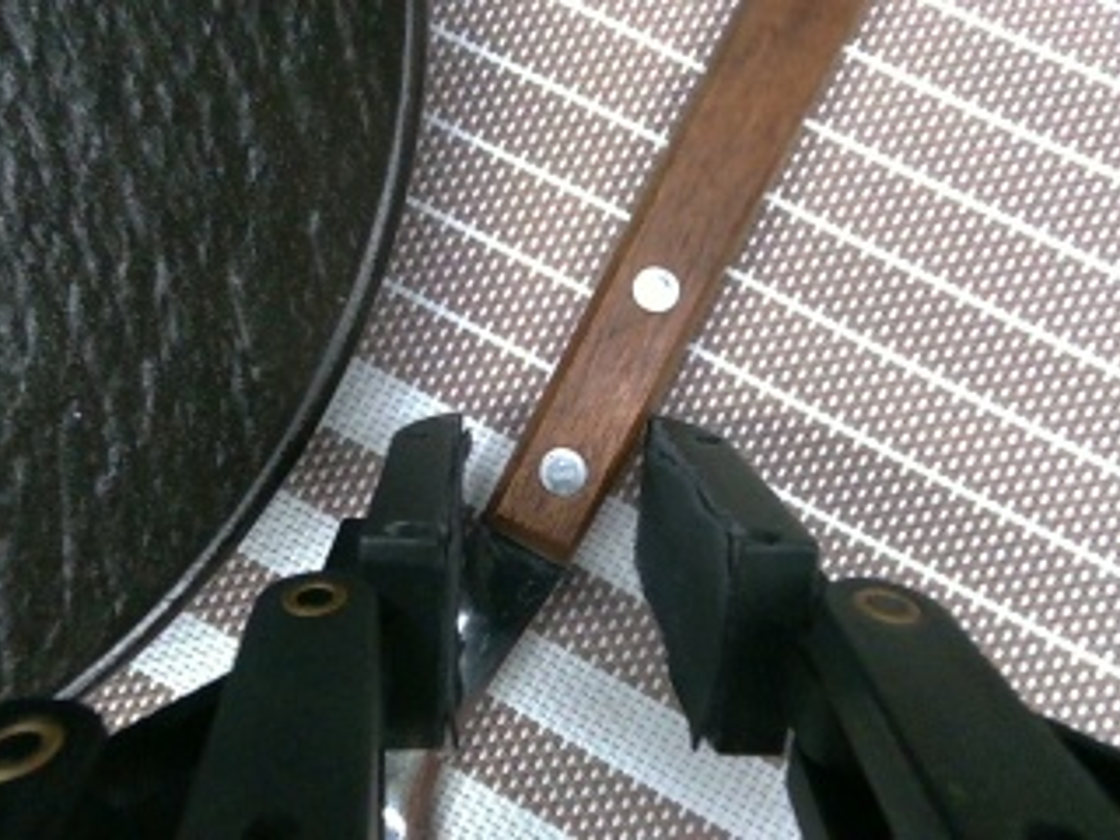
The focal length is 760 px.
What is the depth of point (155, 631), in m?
0.09
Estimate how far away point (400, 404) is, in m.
0.12
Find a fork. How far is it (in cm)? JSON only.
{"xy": [631, 330], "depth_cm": 9.0}
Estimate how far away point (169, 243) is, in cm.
10.5
